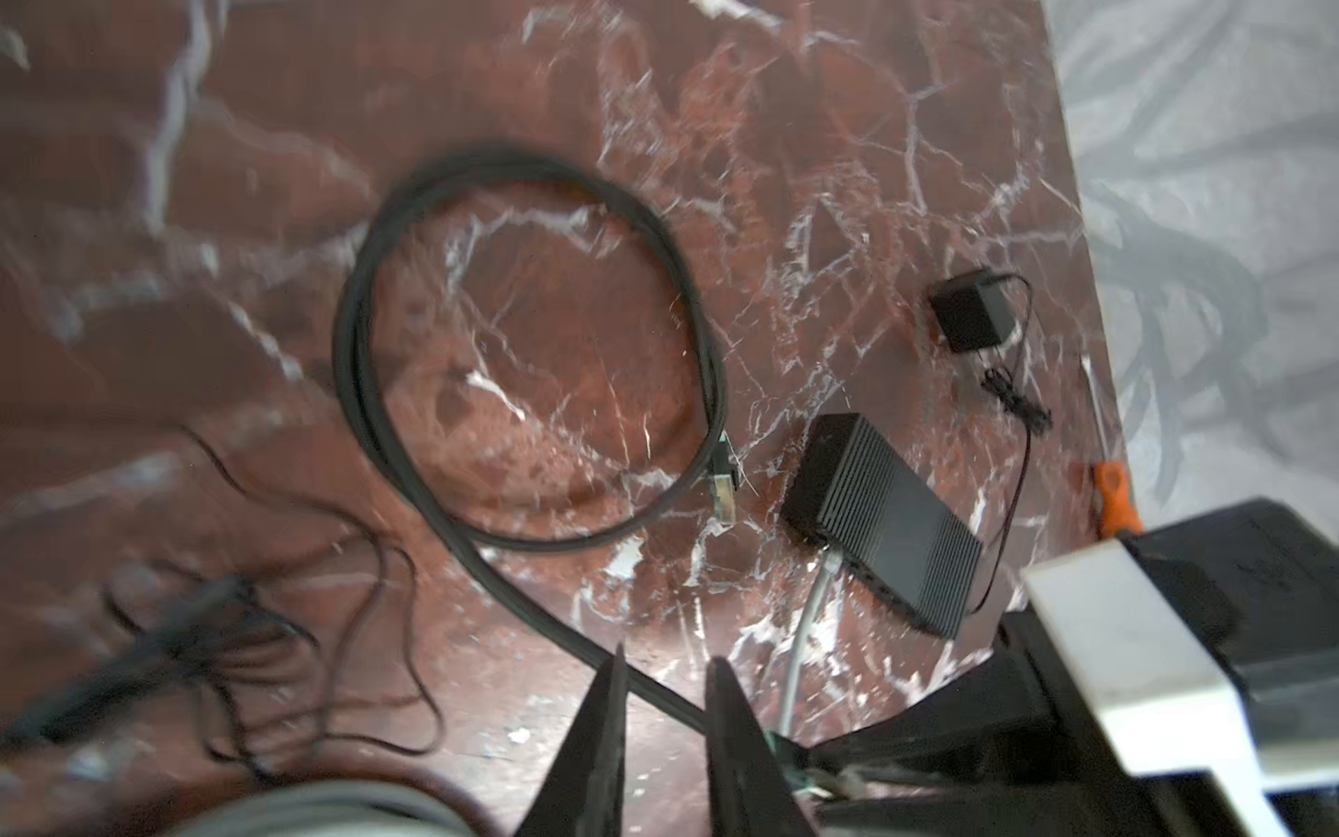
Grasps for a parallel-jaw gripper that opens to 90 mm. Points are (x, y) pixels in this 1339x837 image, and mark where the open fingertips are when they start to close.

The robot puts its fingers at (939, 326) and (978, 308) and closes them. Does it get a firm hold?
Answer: Yes

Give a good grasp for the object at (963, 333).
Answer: [[957, 259], [975, 366]]

